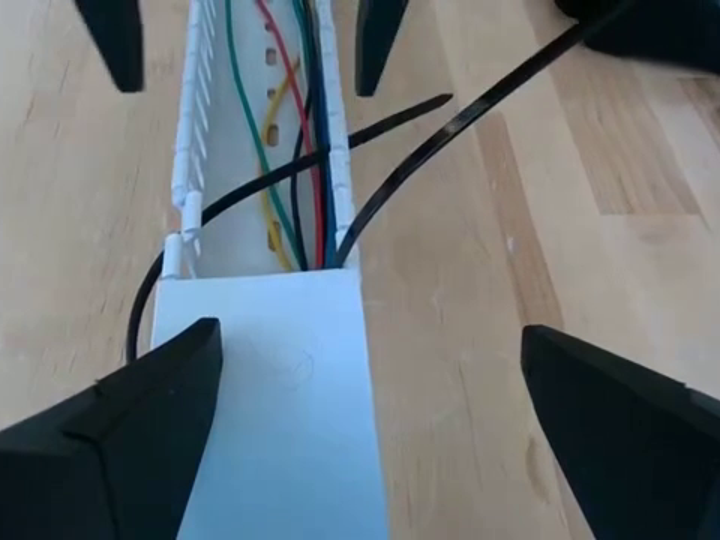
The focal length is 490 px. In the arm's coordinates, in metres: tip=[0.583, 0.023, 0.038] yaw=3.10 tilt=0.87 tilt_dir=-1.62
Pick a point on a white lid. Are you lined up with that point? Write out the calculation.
White lid: pixel (264, 392)
Where the gripper would land if lowered vertically: (367, 405)
Offset right in the picture ~ -0.025 m
Offset up in the picture ~ -0.012 m (measured parallel to the ground, though from here the point appears above the landing spot)
Picture right, in the arm's axes = (cos(yaw), sin(yaw)) = (cos(3.10), sin(3.10)) = (-0.999, 0.042)
Picture up, in the arm's axes = (-sin(yaw), cos(yaw)) = (-0.042, -0.999)
Move = offset right * picture right + offset up * picture up = -0.025 * (-0.999, 0.042) + (-0.012) * (-0.042, -0.999) = (0.025, 0.011) m
Target = tip + move = (0.583, 0.023) + (0.025, 0.011) = (0.608, 0.034) m
Distance to move = sqrt(0.025**2 + 0.011**2) = 0.027 m
Lined up (within 0.02 m)? 0.027 >= 0.02, so no
